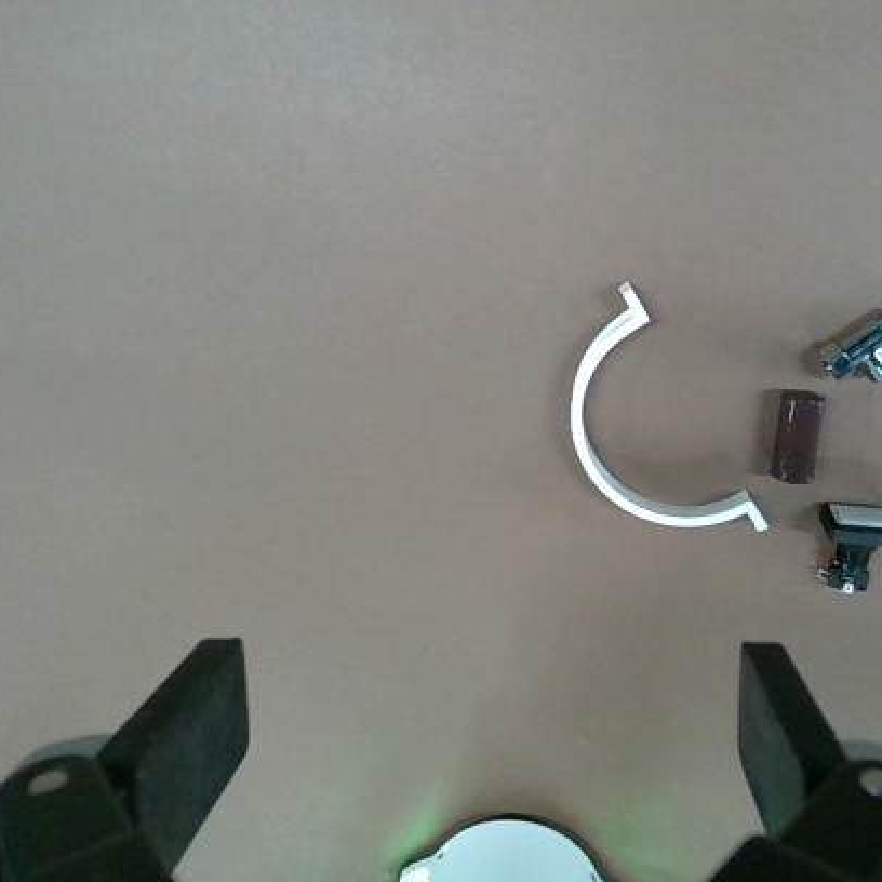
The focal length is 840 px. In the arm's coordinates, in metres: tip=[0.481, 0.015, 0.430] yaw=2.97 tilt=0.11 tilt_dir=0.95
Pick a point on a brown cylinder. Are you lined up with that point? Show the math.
Brown cylinder: pixel (800, 407)
Going straight down, the gripper lands at: (561, 343)
Error right in the picture ≈ 0.164 m
Error up in the picture ≈ -0.043 m
Picture right, in the arm's axes = (cos(yaw), sin(yaw)) = (cos(2.97), sin(2.97)) = (-0.985, 0.171)
Picture up, in the arm's axes = (-sin(yaw), cos(yaw)) = (-0.171, -0.985)
Move = error right * picture right + error up * picture up = 0.164 * (-0.985, 0.171) + (-0.043) * (-0.171, -0.985) = (-0.154, 0.070) m
New position = tip + move = (0.481, 0.015) + (-0.154, 0.070) = (0.327, 0.085) m
Distance to move = sqrt((-0.154)^2 + 0.070^2) = 0.169 m
Lined up (within 0.02 m)? 0.169 >= 0.02, so no
